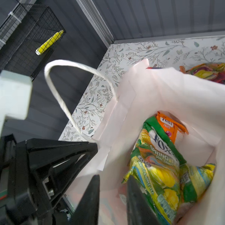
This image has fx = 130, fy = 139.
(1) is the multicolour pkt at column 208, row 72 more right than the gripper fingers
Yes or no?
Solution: Yes
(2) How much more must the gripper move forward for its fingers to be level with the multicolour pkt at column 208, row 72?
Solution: Roughly 11.4 inches
